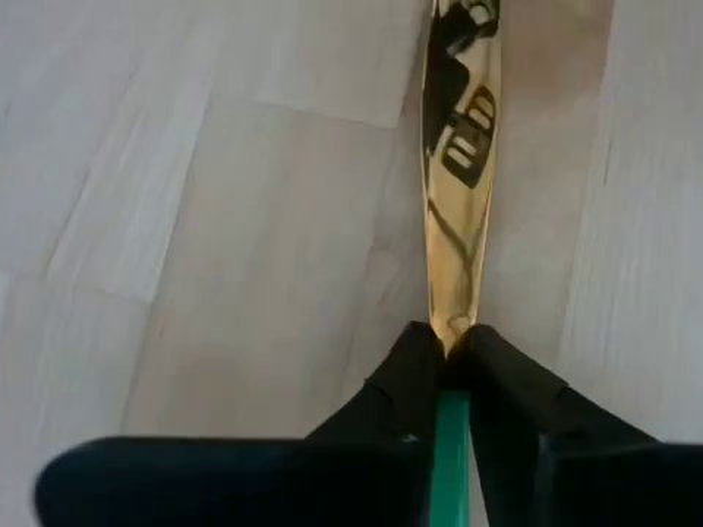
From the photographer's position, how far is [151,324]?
0.319 ft

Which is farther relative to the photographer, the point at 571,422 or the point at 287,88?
the point at 287,88

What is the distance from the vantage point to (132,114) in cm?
10.0

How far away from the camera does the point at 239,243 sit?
9.8 cm

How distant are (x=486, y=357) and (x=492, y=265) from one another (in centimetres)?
2.0

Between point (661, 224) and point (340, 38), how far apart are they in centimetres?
7.7

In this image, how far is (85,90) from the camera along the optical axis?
10.1cm

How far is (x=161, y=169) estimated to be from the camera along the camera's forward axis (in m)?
0.10

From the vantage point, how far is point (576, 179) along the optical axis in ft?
0.31

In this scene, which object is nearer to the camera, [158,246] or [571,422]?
[571,422]

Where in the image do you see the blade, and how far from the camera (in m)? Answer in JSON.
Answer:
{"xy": [459, 174], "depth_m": 0.089}

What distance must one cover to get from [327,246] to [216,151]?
1.19 inches

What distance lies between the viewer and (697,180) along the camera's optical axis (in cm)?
9.4

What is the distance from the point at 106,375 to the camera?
97mm

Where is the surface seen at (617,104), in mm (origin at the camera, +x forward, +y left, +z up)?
(96, -56, 34)

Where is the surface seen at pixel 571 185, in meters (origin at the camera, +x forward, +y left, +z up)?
(0.095, -0.046, 0.016)
